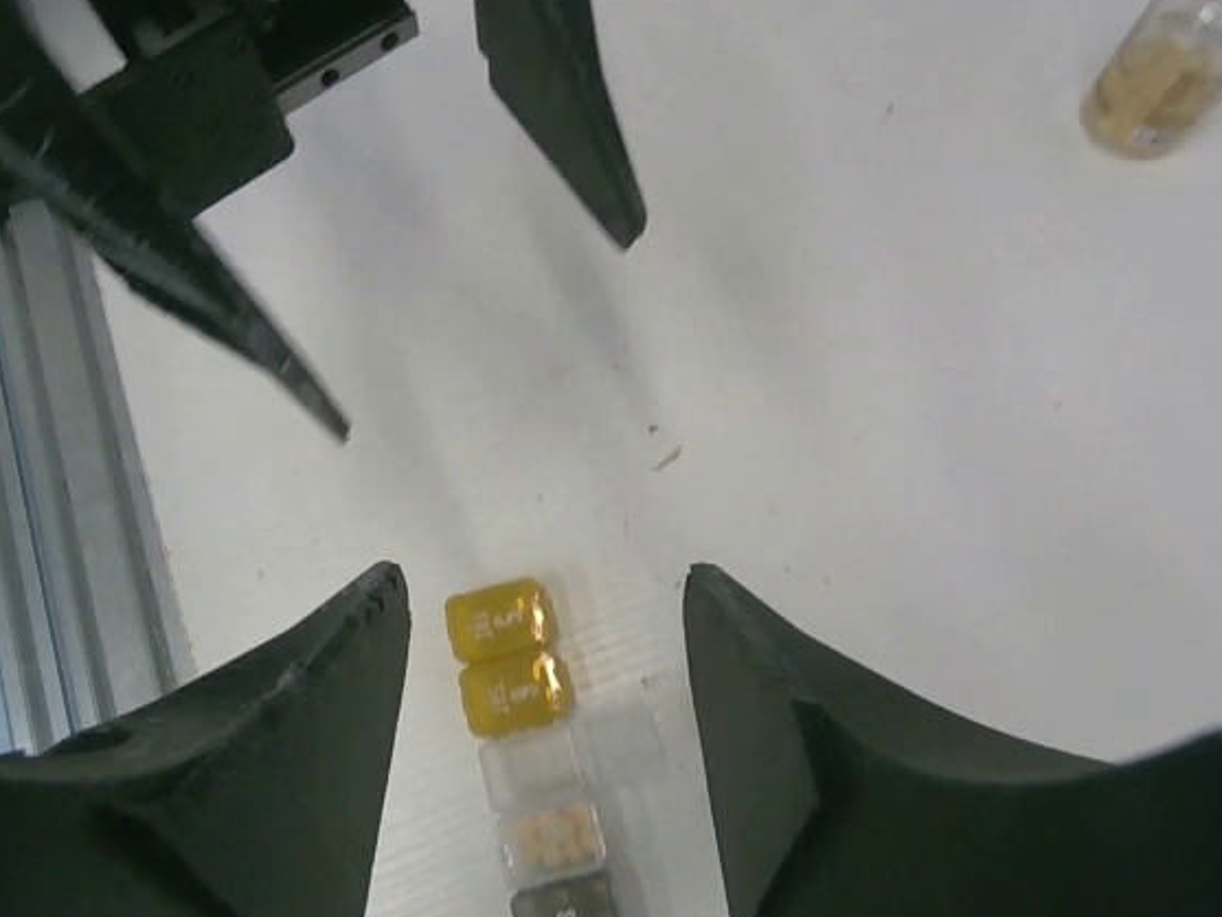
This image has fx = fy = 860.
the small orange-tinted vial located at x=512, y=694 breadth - 2.9 centimeters
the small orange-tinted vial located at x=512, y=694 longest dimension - 4.3 centimeters
